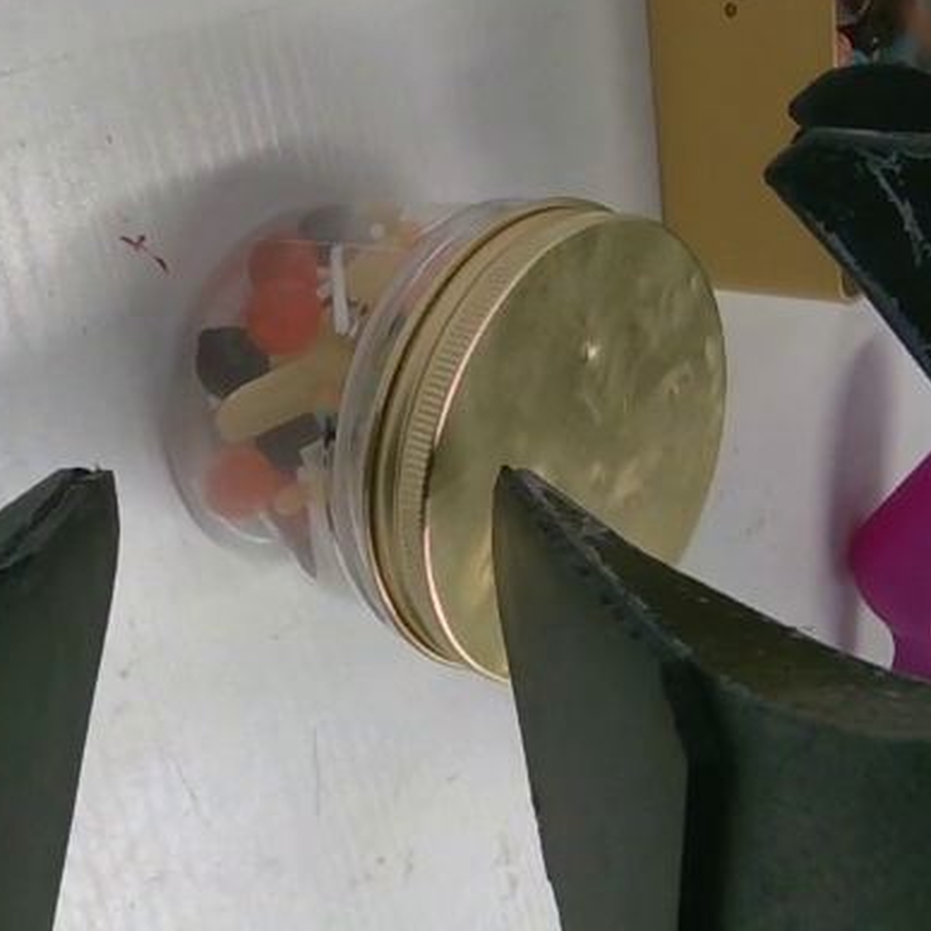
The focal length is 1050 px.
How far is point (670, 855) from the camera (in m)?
0.073
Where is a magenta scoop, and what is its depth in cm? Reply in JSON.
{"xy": [922, 545], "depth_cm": 39.0}
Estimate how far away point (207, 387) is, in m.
0.199
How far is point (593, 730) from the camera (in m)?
0.094
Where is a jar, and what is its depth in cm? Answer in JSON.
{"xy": [435, 344], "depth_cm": 15.1}
